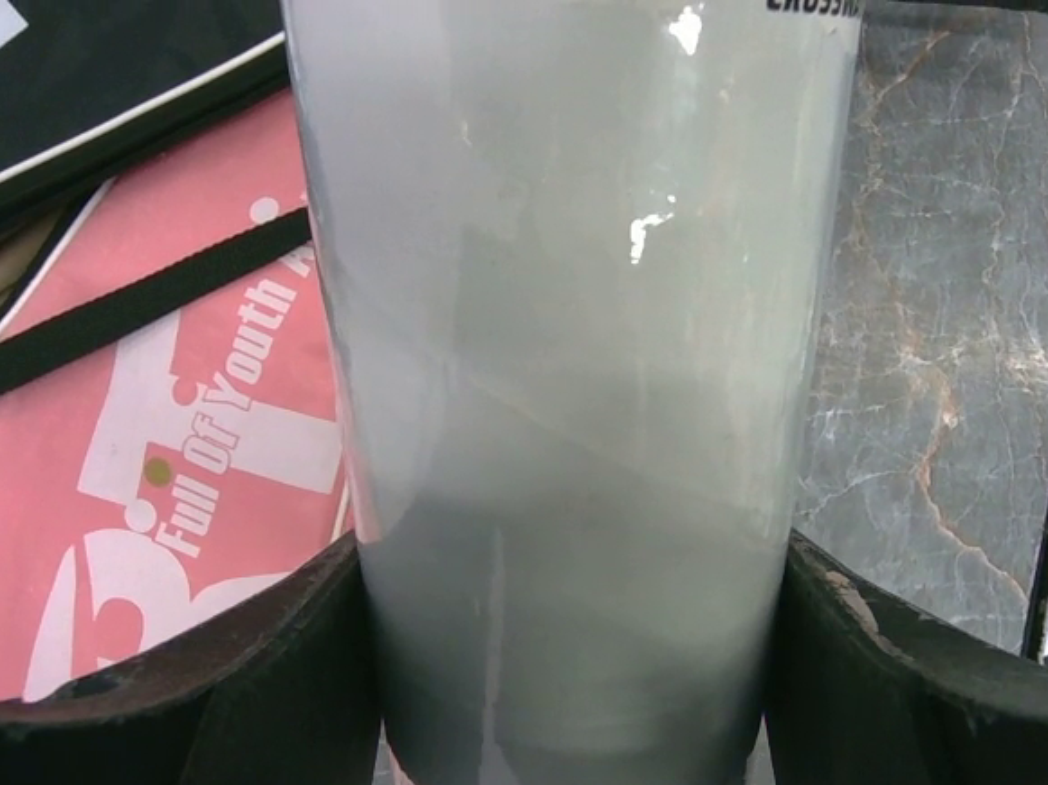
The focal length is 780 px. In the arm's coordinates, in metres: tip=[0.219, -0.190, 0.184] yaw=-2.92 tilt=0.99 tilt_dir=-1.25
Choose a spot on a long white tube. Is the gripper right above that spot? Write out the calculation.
Long white tube: pixel (569, 361)
Spot straight below the gripper: (575, 533)
Gap right in the picture ≈ 0.011 m
Gap up in the picture ≈ 0.019 m
Picture right, in the arm's axes = (cos(yaw), sin(yaw)) = (cos(-2.92), sin(-2.92)) = (-0.976, -0.220)
Picture up, in the arm's axes = (-sin(yaw), cos(yaw)) = (0.220, -0.976)
Move = gap right × picture right + gap up × picture up = 0.011 × (-0.976, -0.220) + 0.019 × (0.220, -0.976) = (-0.007, -0.021) m
Target = tip + move = (0.219, -0.190) + (-0.007, -0.021) = (0.212, -0.211) m
Distance to move = √((-0.007)² + (-0.021)²) = 0.022 m
Lined up (within 0.02 m)? 0.022 ≥ 0.02, so no
